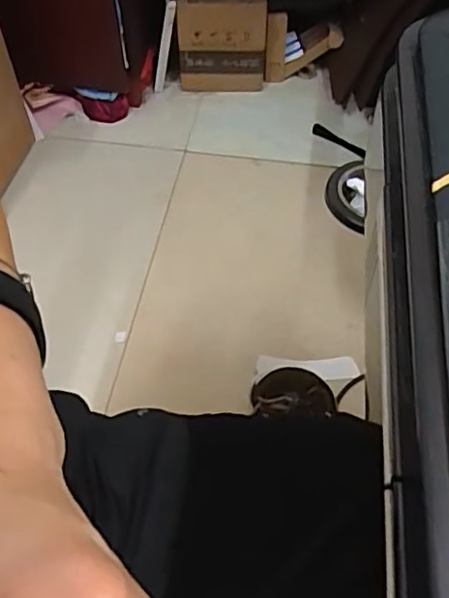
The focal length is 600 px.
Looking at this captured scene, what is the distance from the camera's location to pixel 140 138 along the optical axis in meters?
1.373

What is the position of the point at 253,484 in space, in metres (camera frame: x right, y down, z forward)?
(0.023, 0.149, 0.518)

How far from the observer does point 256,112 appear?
4.575 feet

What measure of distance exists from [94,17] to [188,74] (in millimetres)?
291

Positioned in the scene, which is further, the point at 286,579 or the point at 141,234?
the point at 141,234

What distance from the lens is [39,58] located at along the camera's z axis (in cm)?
131.2

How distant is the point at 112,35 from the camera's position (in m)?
1.236

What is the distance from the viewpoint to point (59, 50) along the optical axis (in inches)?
50.87

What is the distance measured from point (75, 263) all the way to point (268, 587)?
3.289ft

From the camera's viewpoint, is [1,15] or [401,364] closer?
[401,364]

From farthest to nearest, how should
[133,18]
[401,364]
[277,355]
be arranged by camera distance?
[133,18], [277,355], [401,364]

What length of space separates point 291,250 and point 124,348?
1.261 feet

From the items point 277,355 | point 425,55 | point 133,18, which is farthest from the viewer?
point 133,18

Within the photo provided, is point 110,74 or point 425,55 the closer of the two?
point 425,55

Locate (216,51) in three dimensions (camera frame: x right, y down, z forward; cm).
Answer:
(-2.0, -58.6, 135.4)

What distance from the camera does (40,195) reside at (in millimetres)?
1373

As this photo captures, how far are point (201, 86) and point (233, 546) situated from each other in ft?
3.931

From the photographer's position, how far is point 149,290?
118.1 centimetres

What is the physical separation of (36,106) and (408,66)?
1.243m

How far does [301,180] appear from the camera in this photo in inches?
51.19

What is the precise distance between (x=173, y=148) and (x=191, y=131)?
0.058 meters

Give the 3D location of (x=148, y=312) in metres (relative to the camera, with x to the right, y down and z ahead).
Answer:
(-0.144, 0.021, 1.148)

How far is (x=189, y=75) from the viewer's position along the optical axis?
1415mm
